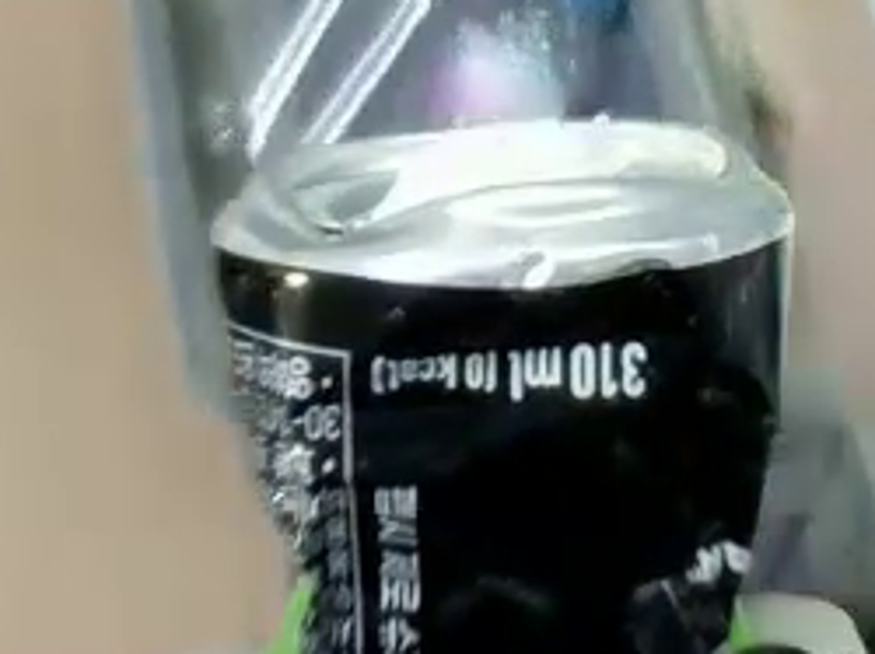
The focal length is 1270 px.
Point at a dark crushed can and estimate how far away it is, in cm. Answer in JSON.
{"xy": [509, 337], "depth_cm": 9.8}
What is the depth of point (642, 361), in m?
0.099
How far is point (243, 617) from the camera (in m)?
0.537
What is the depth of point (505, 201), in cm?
10.7
